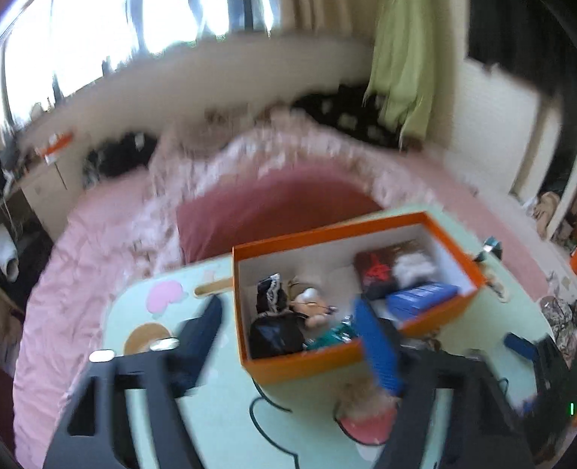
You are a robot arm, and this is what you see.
Between the point at <475, 266> and the point at <386, 382>, the one closer to the camera is the point at <386, 382>.
The point at <162, 167> appears at a camera distance of 82 cm.
Ranking the point at <451, 175> and the point at <373, 184> by depth, the farther comes out as the point at <451, 175>.
The estimated distance from the point at <386, 382> to the point at <162, 167> is 99 cm.
The point at <293, 417> lies at roughly 16 cm from the camera.
